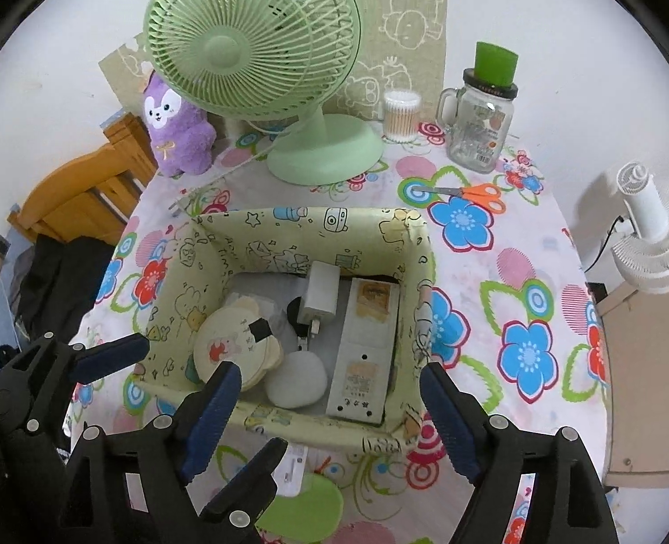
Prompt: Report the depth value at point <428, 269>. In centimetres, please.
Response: 16.3 cm

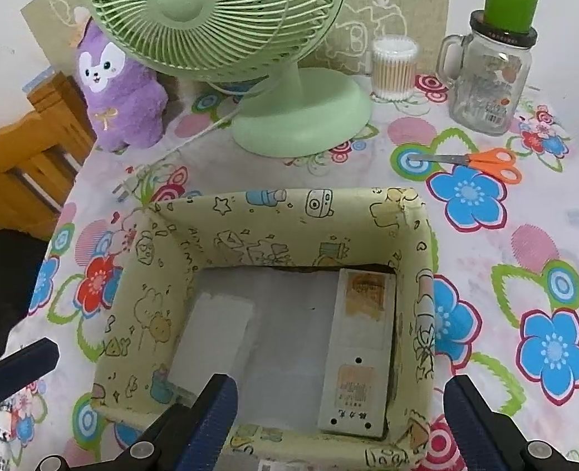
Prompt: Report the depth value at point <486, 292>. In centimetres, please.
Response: 24.9 cm

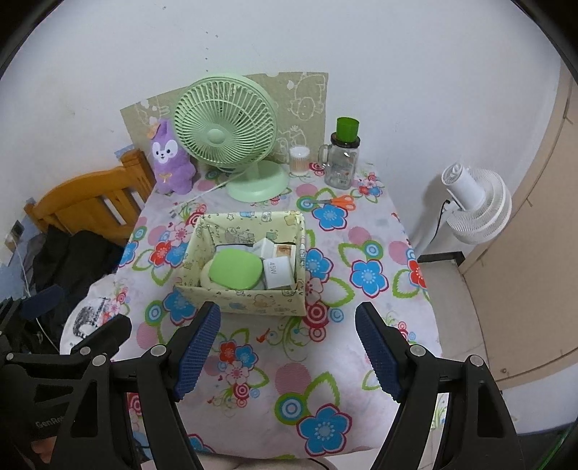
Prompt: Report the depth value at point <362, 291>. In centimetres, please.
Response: 39.6 cm

